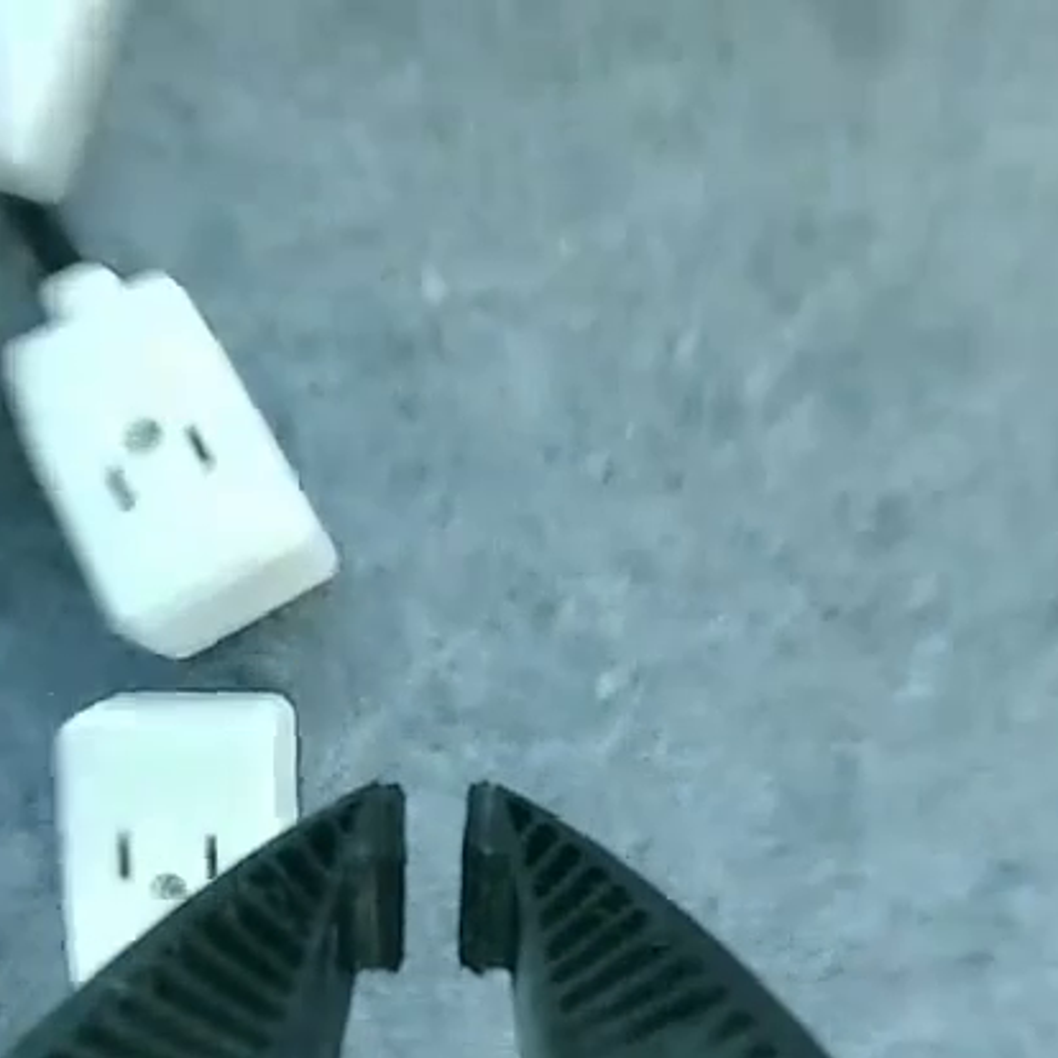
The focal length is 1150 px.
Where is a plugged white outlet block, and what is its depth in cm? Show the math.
Pixel: (187, 517)
Endpoints: (52, 503), (250, 400)
Apparent size = √((250 - 52)² + (503 - 400)²) = 223 px
Physical size ≈ 3.2 cm
Distance from the camera = focal length · physical size / apparent size = 1150 · 3.2 / 223 = 16.5 cm
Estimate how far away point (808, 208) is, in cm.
20.0
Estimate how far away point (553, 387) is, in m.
0.20
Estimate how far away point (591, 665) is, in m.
0.19
